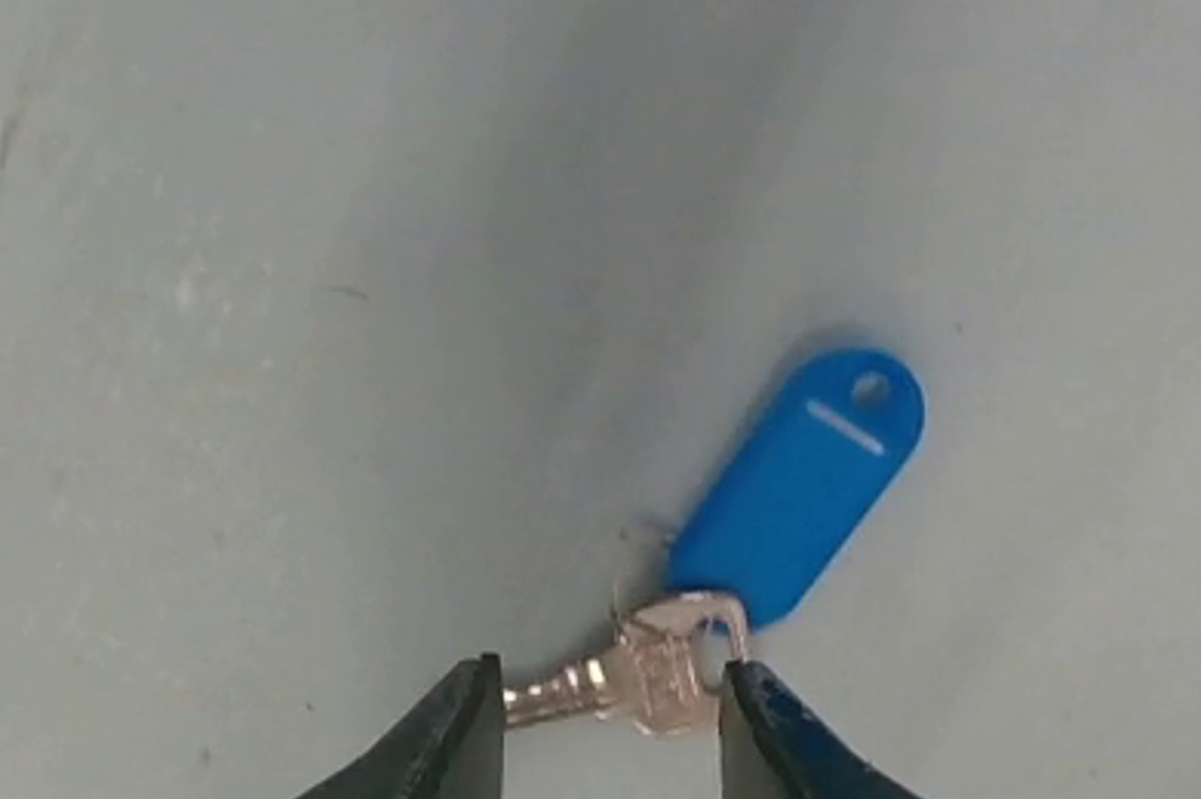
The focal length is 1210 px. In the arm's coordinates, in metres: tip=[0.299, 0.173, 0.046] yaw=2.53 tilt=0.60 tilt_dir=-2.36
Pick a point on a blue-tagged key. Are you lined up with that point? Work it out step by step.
Blue-tagged key: at (833, 437)
Where the gripper would land if it went straight down: (585, 596)
Offset right in the picture ≈ 0.035 m
Offset up in the picture ≈ 0.025 m
Picture right, in the arm's axes = (cos(yaw), sin(yaw)) = (cos(2.53), sin(2.53)) = (-0.819, 0.574)
Picture up, in the arm's axes = (-sin(yaw), cos(yaw)) = (-0.574, -0.819)
Move = offset right × picture right + offset up × picture up = 0.035 × (-0.819, 0.574) + 0.025 × (-0.574, -0.819) = (-0.043, 0.000) m
Goal = tip + move = (0.299, 0.173) + (-0.043, 0.000) = (0.256, 0.173) m
Length of the move = √((-0.043)² + 0.000²) = 0.043 m
Lined up (within 0.02 m)? 0.043 ≥ 0.02, so no
